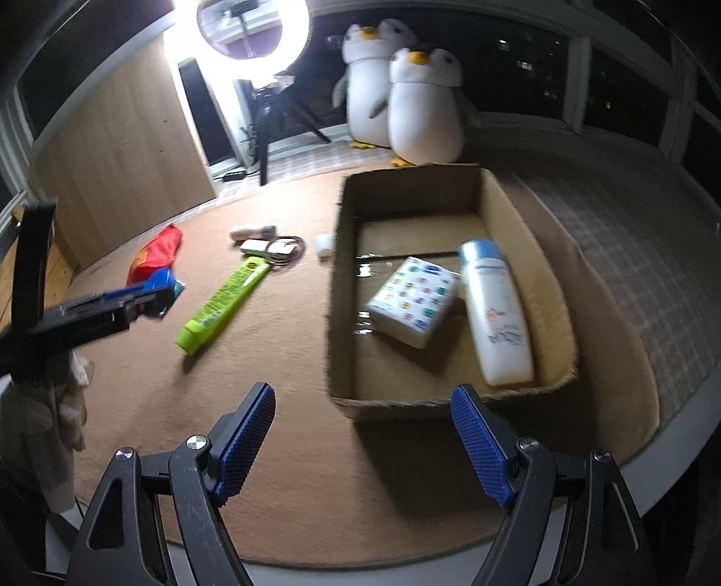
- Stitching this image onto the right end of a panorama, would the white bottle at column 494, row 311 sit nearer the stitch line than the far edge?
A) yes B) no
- B
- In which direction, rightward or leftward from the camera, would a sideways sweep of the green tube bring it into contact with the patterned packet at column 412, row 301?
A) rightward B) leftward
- A
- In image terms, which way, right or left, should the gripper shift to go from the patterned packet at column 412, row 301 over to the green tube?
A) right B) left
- B
